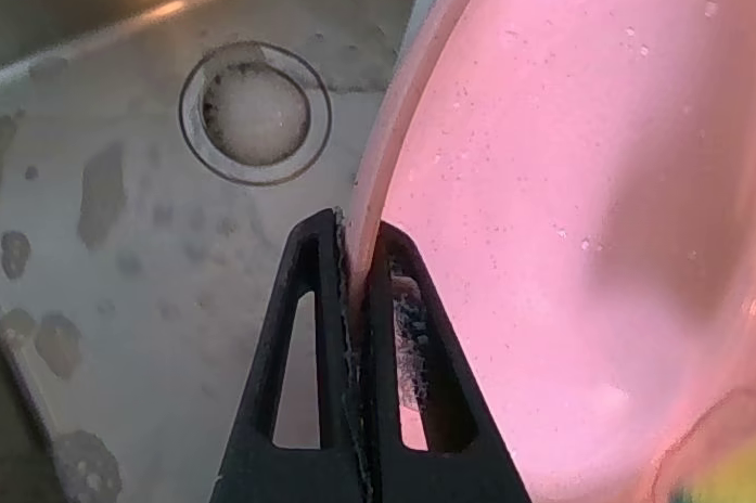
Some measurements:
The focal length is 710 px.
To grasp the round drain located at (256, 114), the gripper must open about 115 mm.
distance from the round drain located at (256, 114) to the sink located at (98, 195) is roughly 137 mm
